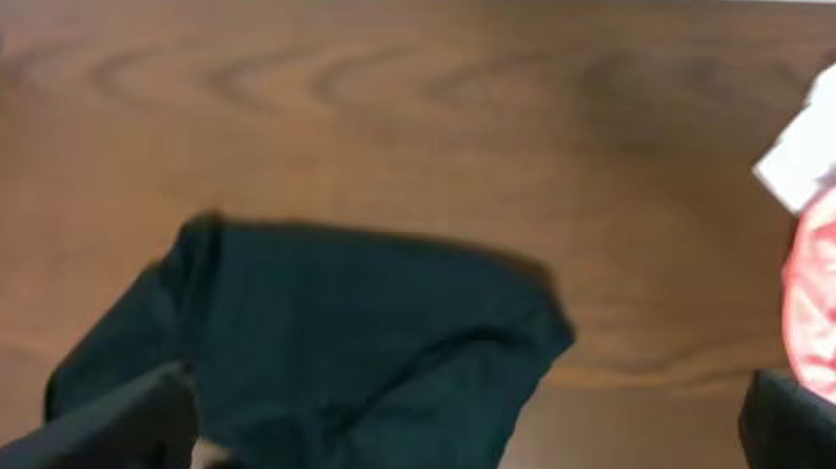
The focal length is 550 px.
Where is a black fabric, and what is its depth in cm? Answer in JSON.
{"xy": [367, 344], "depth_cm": 42.8}
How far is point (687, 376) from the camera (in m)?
0.414
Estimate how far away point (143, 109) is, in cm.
48.9
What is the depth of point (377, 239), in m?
0.450
